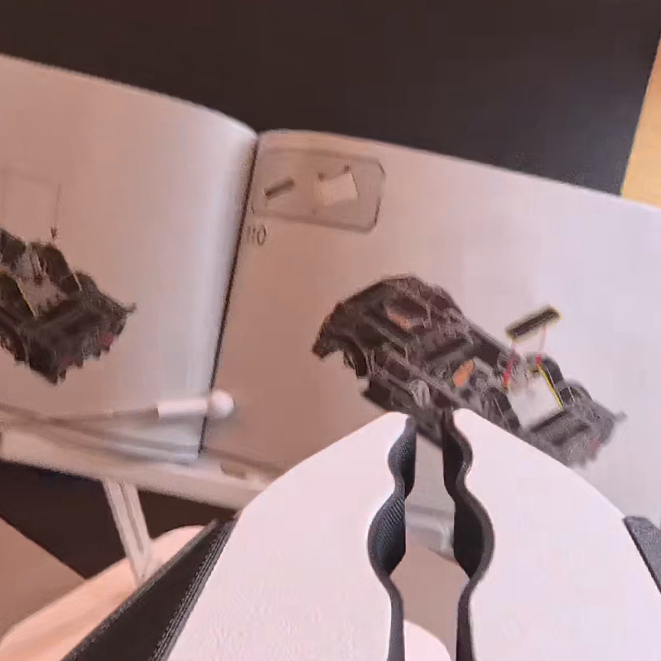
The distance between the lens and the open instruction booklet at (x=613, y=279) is 21 centimeters.
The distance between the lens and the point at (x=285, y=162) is 24 centimeters.
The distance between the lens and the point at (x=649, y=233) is 21 centimeters.
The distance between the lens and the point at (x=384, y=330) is 23 centimeters.
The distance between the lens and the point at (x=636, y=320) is 21 centimeters.
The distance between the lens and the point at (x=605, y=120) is 24 centimeters.
